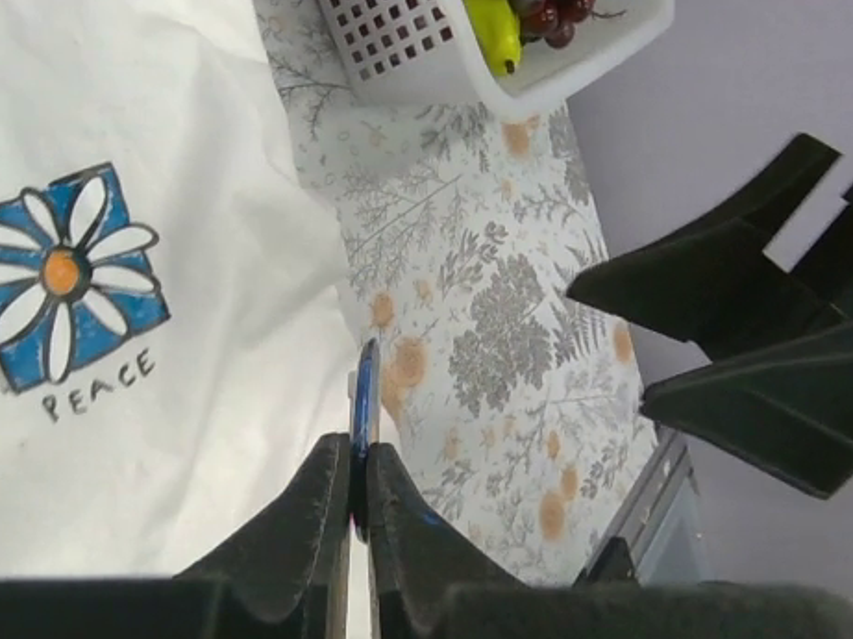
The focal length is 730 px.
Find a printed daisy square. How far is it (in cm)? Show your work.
Pixel: (49, 269)
Edge pixels: (11, 198), (102, 354)
Apparent size = sqrt((102 - 11)^2 + (354 - 198)^2) = 181 px
Physical size: about 6.9 cm
Depth = focal length * physical size / apparent size = 730 * 6.9 / 181 = 27.8 cm
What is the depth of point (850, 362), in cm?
24.0
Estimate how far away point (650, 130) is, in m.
0.66
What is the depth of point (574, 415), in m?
0.61
